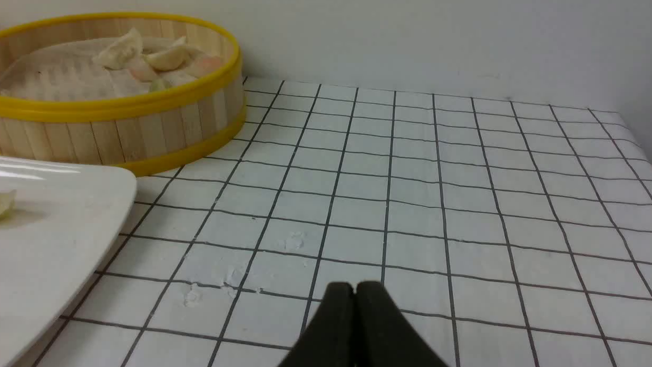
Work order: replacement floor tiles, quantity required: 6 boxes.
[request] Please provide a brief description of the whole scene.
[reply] A white surface marked with a grid of dark lines fills most of the view and is largely empty. At the left are a round, slatted container with a yellow rim, holding several pale pieces, and part of a white dish. The dark tips of a gripper appear at the bottom edge.
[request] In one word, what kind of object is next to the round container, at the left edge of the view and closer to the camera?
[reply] Plate
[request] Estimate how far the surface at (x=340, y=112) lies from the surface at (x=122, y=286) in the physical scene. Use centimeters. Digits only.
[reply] 31.4
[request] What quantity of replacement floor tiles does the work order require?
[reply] 6 boxes
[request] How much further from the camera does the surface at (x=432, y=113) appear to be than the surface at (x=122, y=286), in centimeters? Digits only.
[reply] 24.5
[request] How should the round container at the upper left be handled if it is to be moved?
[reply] It should be kept level while being lifted so that its contents do not spill.
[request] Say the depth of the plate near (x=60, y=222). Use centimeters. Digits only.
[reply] 35.2
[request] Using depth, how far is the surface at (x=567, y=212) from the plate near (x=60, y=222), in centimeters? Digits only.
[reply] 40.4
